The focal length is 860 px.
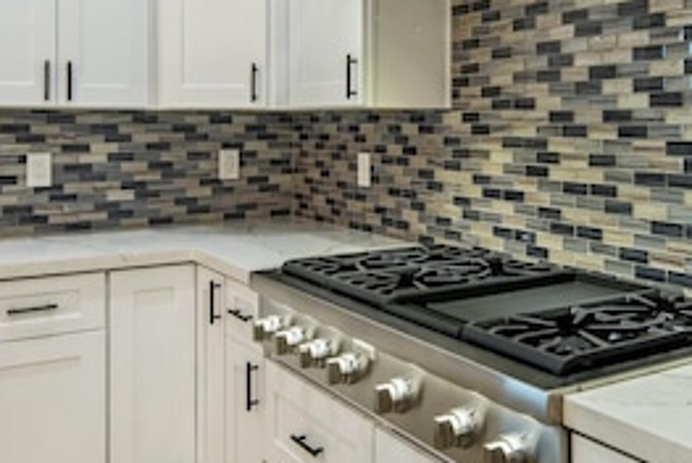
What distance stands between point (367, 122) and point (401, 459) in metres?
1.69

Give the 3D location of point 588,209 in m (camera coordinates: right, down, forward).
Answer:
(0.62, -0.06, 2.15)

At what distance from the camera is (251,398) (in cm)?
251

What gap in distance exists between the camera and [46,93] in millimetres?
3002

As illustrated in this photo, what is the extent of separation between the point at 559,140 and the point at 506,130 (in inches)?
9.3

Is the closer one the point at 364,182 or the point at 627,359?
the point at 627,359

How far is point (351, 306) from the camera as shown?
194cm

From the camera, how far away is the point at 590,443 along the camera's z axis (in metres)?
1.26

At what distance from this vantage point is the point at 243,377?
257 cm

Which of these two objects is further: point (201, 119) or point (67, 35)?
point (201, 119)

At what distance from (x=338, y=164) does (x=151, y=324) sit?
972 millimetres

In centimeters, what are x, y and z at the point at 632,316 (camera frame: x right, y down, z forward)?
(56, 17, 164)

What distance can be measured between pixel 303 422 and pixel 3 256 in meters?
1.22

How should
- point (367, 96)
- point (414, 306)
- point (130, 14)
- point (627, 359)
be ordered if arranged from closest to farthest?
point (627, 359), point (414, 306), point (367, 96), point (130, 14)

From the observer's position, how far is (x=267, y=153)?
3.70 metres

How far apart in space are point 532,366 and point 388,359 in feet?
1.36

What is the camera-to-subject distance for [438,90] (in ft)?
8.74

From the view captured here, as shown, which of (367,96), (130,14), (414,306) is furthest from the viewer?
(130,14)

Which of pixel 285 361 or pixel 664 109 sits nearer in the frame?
pixel 664 109

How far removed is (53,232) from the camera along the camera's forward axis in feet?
11.0

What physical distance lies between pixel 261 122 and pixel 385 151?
2.58ft

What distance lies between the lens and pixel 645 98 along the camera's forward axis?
1932 mm

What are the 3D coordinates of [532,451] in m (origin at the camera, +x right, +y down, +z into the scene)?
(0.30, 0.34, 1.35)
